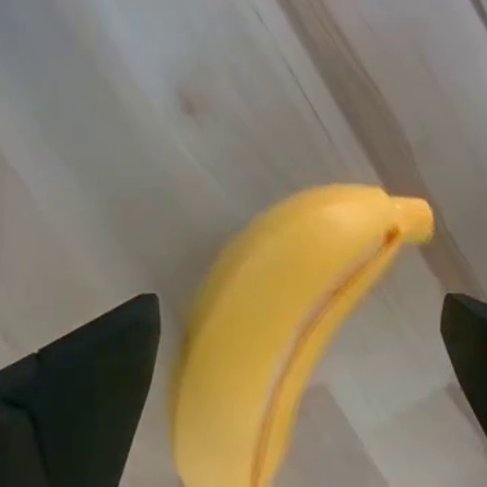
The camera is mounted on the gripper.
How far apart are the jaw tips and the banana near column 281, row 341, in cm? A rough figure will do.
1

